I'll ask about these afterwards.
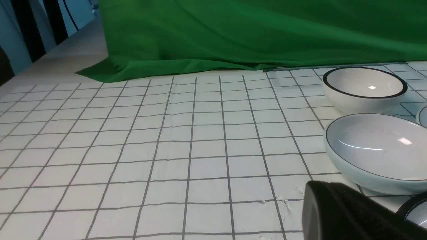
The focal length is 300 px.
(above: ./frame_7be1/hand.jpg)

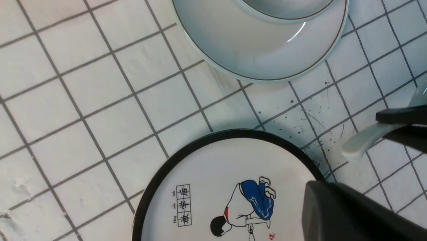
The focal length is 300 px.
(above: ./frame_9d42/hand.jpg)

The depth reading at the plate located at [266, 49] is 0.293 m.
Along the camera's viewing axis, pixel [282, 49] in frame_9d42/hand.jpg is 0.296 m out.
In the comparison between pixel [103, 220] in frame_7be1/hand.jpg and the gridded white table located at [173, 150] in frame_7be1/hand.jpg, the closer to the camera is pixel [103, 220] in frame_7be1/hand.jpg.
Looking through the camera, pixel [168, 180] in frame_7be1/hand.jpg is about 0.358 m away.
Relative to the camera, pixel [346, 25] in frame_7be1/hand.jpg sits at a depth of 0.613 m.
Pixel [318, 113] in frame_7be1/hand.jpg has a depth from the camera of 0.471 m.
